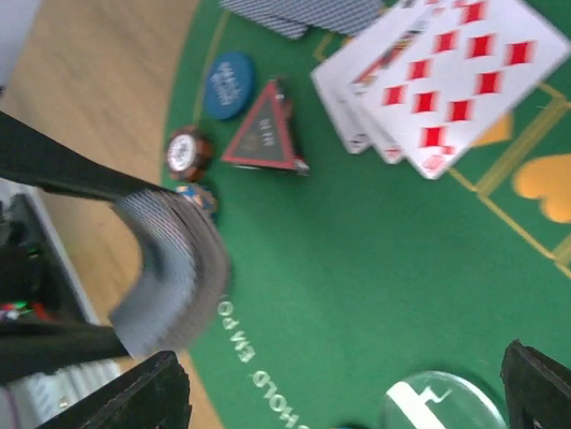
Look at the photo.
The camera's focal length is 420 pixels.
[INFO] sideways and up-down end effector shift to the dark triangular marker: 5.1 cm to the left, 0.4 cm up.
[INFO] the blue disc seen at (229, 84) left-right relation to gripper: Left.
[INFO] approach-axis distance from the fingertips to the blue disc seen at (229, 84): 23.0 cm.
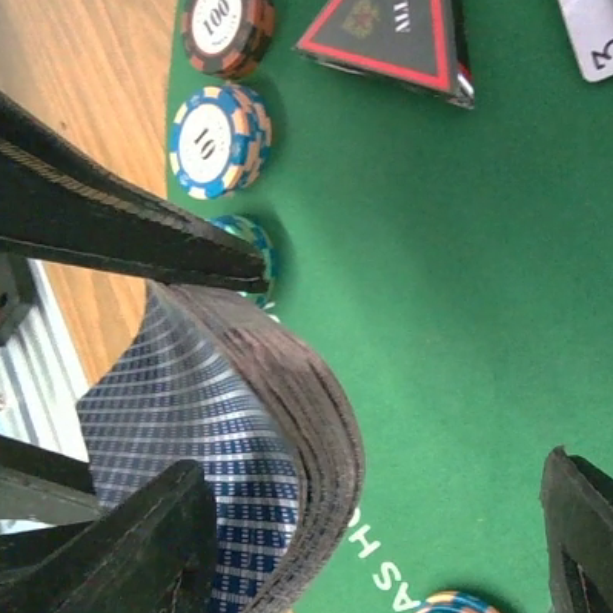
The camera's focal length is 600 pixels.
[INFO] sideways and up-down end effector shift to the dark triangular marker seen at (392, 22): 0.4 cm to the right, 6.3 cm up.
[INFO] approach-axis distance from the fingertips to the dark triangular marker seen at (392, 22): 12.2 cm.
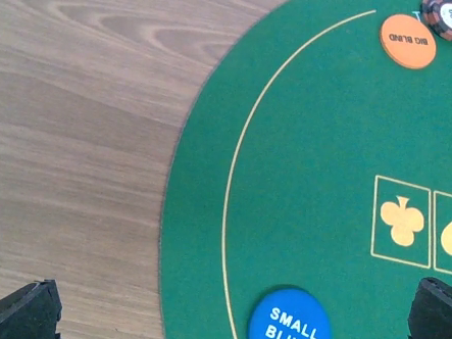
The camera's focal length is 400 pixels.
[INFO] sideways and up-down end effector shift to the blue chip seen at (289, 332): 3.2 cm to the right, 11.0 cm down.
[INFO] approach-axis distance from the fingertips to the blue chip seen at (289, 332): 9.0 cm.
